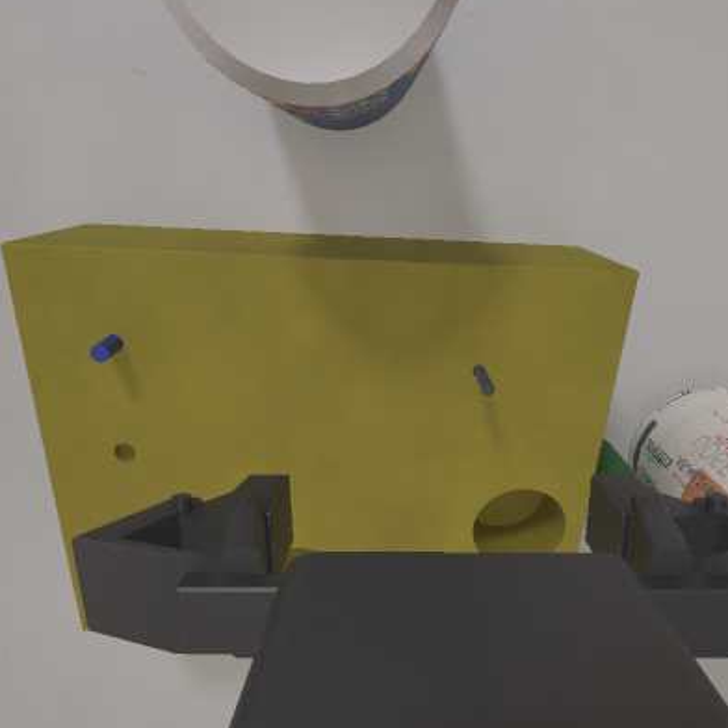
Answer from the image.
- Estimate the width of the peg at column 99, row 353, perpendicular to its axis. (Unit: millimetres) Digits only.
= 6
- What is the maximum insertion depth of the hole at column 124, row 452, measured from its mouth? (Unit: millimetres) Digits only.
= 5
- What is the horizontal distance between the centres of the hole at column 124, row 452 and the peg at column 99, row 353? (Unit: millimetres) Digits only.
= 43
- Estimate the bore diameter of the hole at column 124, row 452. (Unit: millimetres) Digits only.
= 8
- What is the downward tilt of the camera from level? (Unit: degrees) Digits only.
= 72
